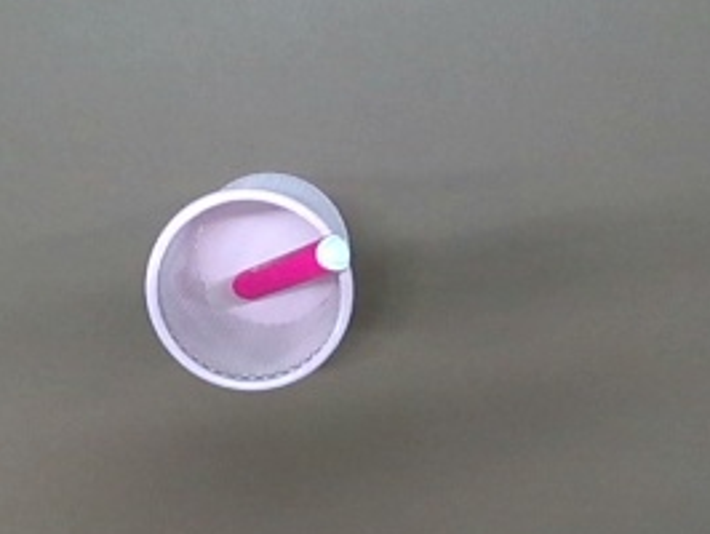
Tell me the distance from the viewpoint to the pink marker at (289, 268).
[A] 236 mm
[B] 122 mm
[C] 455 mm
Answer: [C]
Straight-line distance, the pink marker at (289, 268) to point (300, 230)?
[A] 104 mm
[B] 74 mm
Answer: [B]
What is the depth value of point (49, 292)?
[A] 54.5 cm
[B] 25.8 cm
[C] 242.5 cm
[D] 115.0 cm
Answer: [A]
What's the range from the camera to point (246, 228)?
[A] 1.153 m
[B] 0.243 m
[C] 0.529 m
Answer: [C]
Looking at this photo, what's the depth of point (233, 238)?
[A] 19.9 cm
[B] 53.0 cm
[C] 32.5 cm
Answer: [B]
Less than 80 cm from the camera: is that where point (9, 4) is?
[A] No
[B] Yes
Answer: [B]
